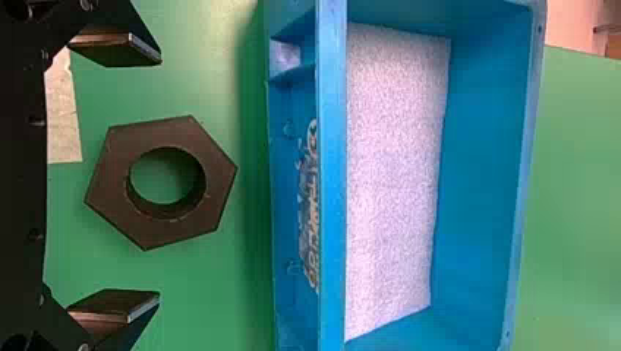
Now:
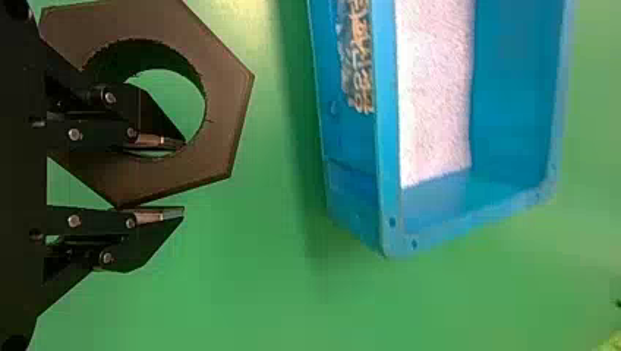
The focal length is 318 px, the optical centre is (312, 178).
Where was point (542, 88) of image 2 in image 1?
[497, 258]
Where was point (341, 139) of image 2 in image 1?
[295, 297]
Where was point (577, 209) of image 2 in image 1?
[539, 331]
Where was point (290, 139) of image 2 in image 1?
[241, 295]
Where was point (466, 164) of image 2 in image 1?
[425, 305]
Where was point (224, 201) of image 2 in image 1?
out of view
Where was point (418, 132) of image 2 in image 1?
[376, 280]
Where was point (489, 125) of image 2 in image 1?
[449, 273]
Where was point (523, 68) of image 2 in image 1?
[481, 232]
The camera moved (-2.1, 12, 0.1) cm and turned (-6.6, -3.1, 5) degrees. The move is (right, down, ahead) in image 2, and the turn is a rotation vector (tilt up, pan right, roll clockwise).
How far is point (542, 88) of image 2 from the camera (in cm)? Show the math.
Match in image 1: (497, 258)
Lens distortion: small
Without the rotation = (497, 258) rotated by (6.6, 3.1, -5) degrees = (522, 205)
Parallax in y = 205 - 88 = 117 px
Pixels from centre = 205 - 178 = 27 px
Depth = (focal length * move down - pixels from centre * move ahead) / parallax = (318 * 12 - 27 * 0.1) / 117 = (3816 - 2.7) / 117 = 3813.3 / 117 = 32.6 cm
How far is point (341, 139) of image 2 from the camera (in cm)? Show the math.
Match in image 1: (295, 297)
Lens distortion: small
Without the rotation = (295, 297) rotated by (6.6, 3.1, -5) degrees = (321, 257)
Parallax in y = 257 - 139 = 118 px
Pixels from centre = 257 - 178 = 79 px
Depth = (focal length * move down - pixels from centre * move ahead) / parallax = (318 * 12 - 79 * 0.1) / 118 = (3816 - 7.9) / 118 = 3808.1 / 118 = 32.3 cm
